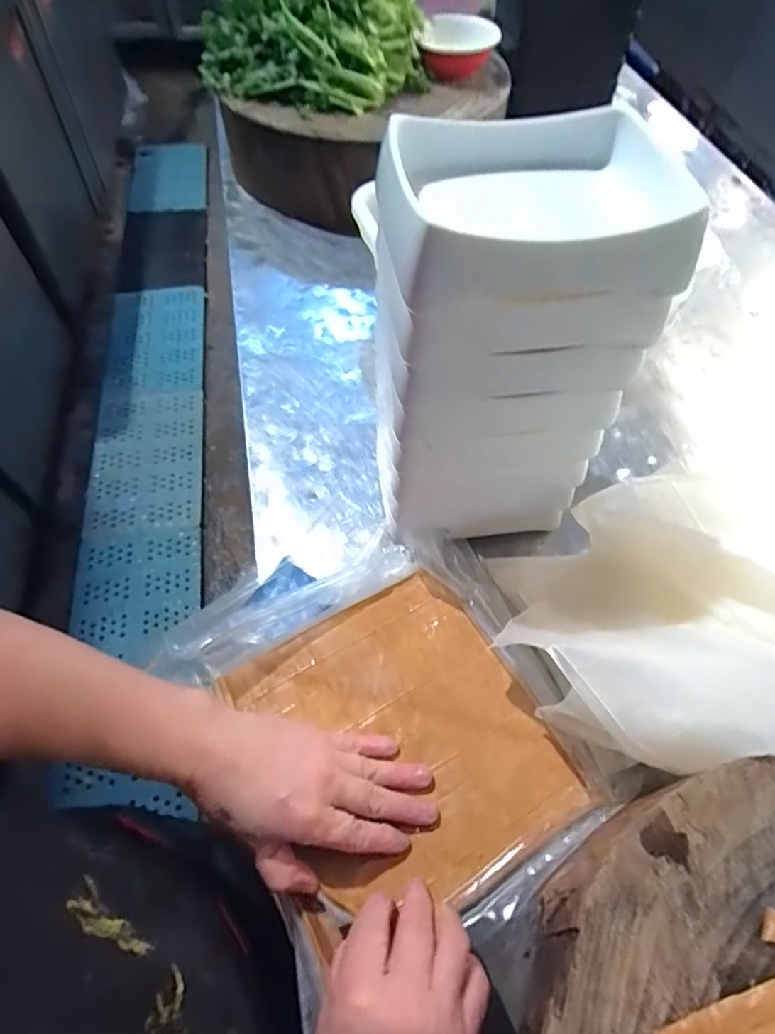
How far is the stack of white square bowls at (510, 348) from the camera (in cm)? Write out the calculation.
Edge pixels: (529, 119), (529, 532)
True size ≈ 29.7 cm
Size in the image = 532 - 119 = 413 px
Focal length ≈ 550 px
Depth = focal length * true size / size in the image = 550 * 29.7 / 413 = 39.6 cm
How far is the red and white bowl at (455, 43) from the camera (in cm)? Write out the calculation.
Edge pixels: (418, 42), (500, 42)
True size ≈ 11.1 cm
Size in the image = 500 - 418 = 82 px
Depth = focal length * true size / size in the image = 550 * 11.1 / 82 = 74.5 cm
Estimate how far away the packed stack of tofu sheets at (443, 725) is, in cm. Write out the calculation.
Edge pixels: (332, 615), (480, 895)
True size ≈ 23.0 cm
Size in the image = sqrt((480 - 332)^2 + (895 - 615)^2) = 317 px
Depth = focal length * true size / size in the image = 550 * 23.0 / 317 = 39.9 cm
